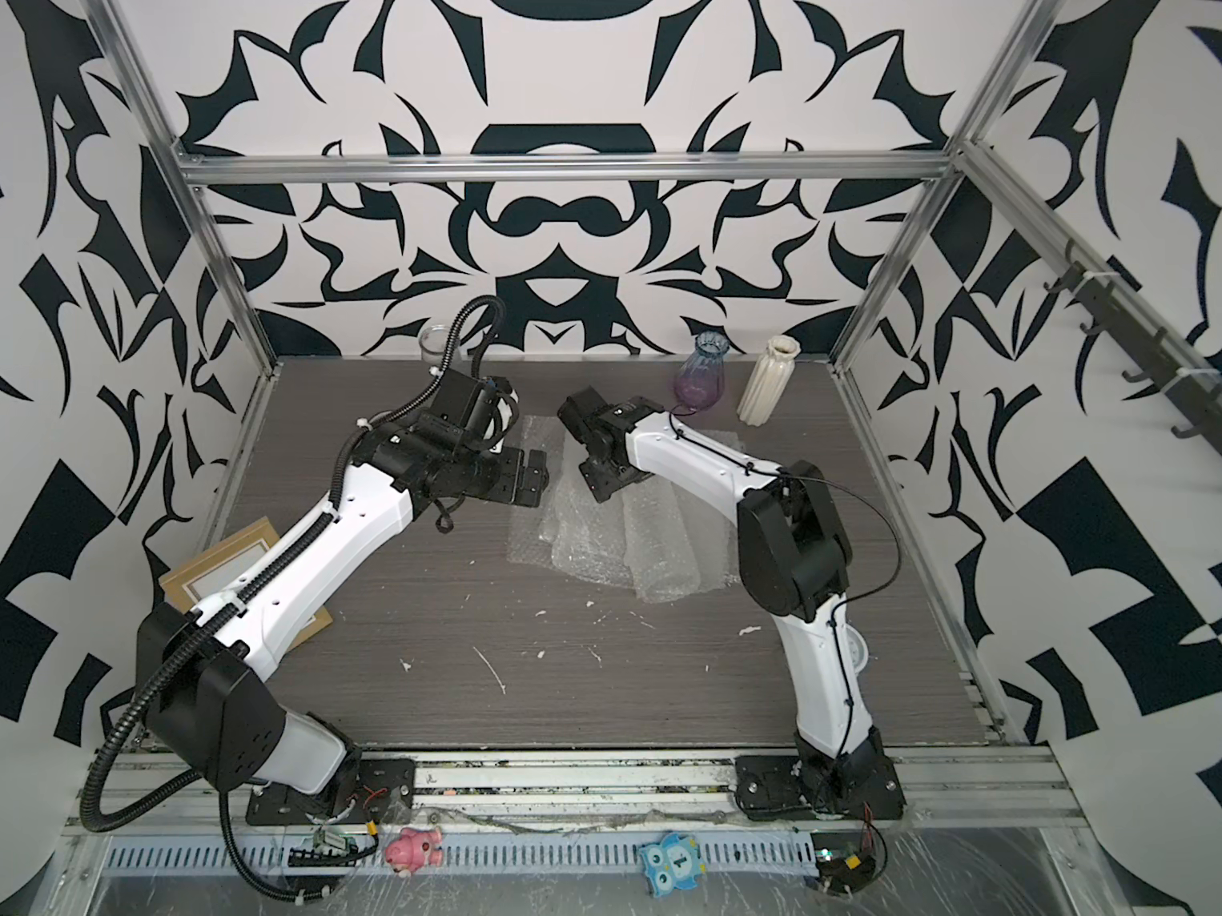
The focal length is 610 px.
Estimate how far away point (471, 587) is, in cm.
93.8
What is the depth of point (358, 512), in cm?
50.2
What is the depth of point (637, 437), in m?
0.697
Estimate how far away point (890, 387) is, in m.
1.121
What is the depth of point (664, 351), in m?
1.270
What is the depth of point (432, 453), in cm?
54.5
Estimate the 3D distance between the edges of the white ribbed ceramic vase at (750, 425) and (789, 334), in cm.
17.5
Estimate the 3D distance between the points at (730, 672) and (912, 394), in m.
0.596
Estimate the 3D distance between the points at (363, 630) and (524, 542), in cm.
27.3
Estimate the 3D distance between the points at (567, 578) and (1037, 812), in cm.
64.2
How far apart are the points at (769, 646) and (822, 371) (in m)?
0.613
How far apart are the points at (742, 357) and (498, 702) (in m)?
0.835
